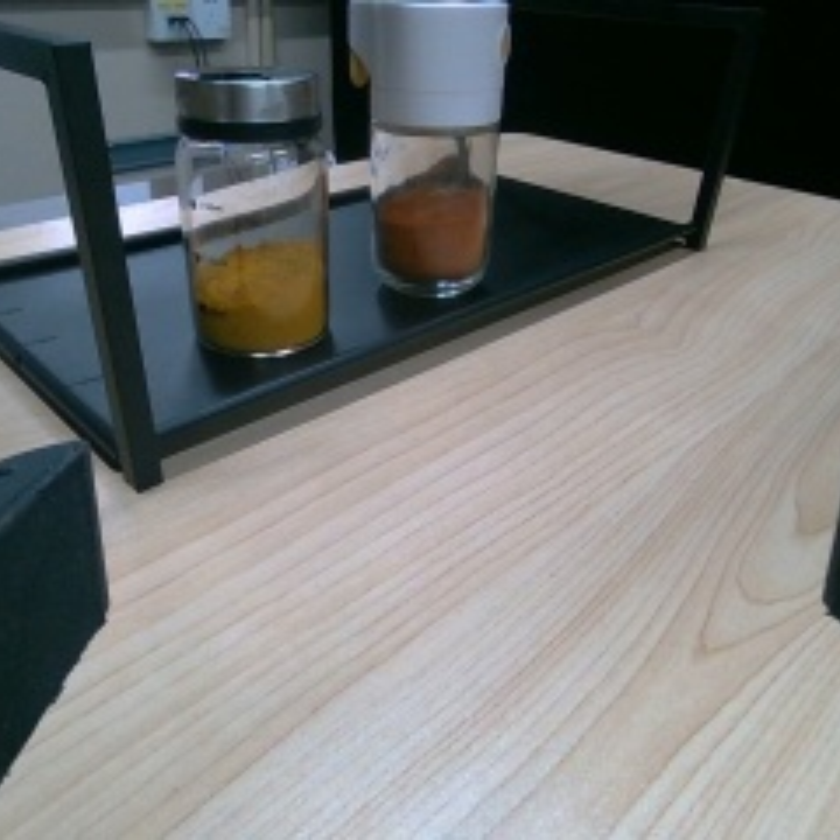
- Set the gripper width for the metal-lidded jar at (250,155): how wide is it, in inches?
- 2.4 inches.
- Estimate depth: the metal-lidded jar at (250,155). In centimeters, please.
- 29.9 centimeters.
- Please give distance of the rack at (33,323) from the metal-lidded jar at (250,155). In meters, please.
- 0.143 meters.
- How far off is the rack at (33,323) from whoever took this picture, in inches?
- 14.3 inches.
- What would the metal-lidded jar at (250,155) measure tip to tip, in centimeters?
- 11.6 centimeters.
